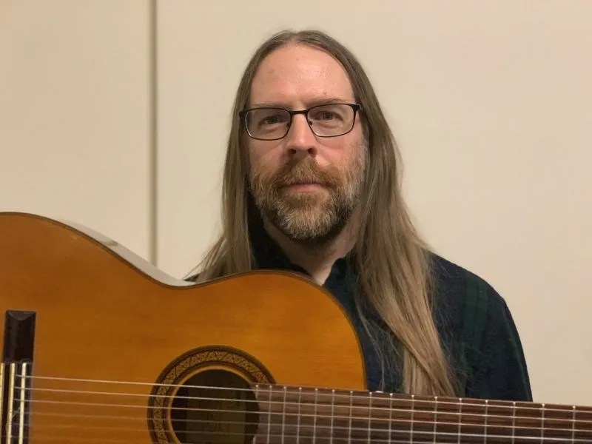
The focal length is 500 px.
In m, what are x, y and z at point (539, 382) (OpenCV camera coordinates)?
(0.53, 0.35, 1.10)

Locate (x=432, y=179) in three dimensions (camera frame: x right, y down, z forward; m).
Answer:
(0.31, -0.10, 1.13)

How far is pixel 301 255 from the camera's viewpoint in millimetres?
896

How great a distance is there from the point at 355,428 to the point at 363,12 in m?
0.90

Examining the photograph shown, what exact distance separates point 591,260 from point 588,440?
1.94ft

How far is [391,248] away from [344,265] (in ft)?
0.29

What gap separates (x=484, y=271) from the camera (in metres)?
1.12

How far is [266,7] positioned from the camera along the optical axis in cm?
115

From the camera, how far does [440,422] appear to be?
61 cm

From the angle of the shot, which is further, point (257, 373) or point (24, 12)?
point (24, 12)

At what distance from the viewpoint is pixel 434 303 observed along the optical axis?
85cm

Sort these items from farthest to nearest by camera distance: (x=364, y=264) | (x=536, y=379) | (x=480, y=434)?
(x=536, y=379) > (x=364, y=264) > (x=480, y=434)

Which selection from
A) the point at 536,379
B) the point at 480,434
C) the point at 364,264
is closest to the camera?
the point at 480,434

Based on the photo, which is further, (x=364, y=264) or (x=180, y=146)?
(x=180, y=146)

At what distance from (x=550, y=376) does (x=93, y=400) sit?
94 cm

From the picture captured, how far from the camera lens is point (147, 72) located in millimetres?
1178

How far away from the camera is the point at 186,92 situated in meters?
1.15

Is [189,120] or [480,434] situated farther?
[189,120]

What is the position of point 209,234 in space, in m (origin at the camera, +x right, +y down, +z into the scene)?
(-0.20, 0.03, 1.17)

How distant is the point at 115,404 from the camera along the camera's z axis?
637 millimetres

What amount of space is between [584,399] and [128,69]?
49.7 inches

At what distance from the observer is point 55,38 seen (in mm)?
1178

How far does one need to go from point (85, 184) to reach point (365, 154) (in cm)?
68
